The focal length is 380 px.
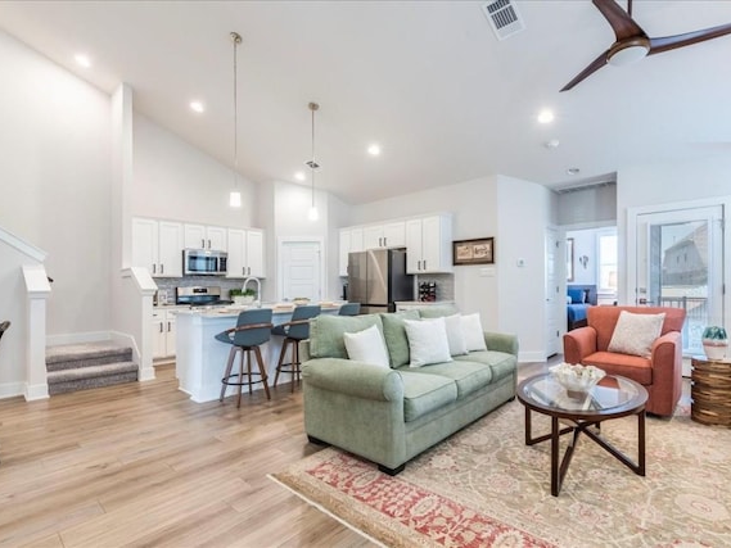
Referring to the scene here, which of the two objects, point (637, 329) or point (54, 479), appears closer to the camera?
point (54, 479)

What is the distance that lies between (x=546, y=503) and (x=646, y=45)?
2888mm

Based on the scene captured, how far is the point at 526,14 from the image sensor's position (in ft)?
10.3

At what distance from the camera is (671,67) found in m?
3.43

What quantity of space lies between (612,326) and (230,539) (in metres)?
4.04

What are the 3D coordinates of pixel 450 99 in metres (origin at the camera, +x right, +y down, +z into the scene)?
(0.96, -1.97, 4.31)

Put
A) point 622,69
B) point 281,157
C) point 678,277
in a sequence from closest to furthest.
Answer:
point 622,69 → point 678,277 → point 281,157

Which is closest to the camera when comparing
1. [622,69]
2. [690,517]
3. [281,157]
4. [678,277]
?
[690,517]

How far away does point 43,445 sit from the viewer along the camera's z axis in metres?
2.91

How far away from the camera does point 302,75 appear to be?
174 inches

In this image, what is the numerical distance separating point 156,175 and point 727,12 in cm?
717

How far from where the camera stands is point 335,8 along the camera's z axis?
11.4ft

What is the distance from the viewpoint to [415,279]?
21.7 feet

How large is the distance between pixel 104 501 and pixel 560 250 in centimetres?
675

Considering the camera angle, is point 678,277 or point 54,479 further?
point 678,277

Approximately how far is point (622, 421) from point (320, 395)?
8.67ft

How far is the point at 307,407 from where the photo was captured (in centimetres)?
290

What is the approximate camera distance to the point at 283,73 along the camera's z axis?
4464mm

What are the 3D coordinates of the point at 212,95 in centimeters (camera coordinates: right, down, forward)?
(-211, -246, 525)

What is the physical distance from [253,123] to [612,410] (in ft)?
18.2

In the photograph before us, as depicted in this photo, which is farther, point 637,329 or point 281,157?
point 281,157

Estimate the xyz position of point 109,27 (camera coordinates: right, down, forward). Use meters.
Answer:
(-2.99, -2.88, 4.44)

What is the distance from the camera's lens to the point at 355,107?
475cm
